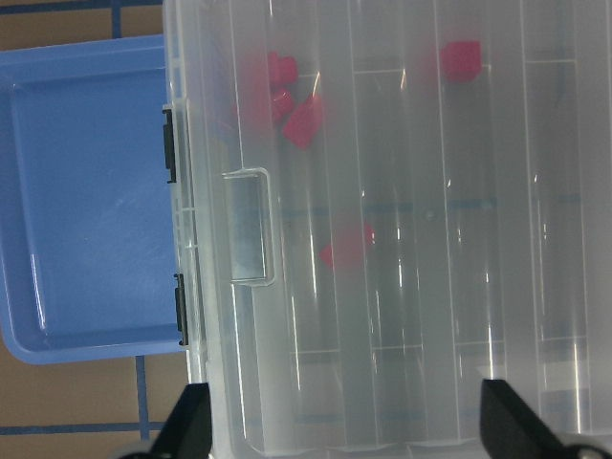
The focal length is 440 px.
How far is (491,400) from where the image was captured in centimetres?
13.7

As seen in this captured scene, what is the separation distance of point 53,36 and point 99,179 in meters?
0.160

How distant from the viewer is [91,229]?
1.604ft

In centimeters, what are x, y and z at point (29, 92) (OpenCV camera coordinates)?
(-30.5, -14.8, 47.8)

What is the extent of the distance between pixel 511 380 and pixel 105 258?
1.366ft

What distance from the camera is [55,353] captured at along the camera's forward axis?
1.568ft

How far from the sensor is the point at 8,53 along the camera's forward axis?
1.471 ft

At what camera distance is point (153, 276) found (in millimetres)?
491

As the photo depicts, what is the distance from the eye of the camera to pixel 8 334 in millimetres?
469

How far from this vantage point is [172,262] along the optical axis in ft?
1.608

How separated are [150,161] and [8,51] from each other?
19.5cm

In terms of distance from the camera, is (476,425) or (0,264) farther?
(0,264)

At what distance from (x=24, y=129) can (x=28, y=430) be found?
34.2 cm

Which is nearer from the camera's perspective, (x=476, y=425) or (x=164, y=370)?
(x=476, y=425)

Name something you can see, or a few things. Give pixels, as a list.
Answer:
- lone red block [348,247]

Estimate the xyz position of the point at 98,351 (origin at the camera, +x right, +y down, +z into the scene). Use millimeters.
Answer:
(-228, 132, 476)

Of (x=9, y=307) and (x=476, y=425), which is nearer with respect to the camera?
(x=476, y=425)

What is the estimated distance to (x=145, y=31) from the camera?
1.556 feet
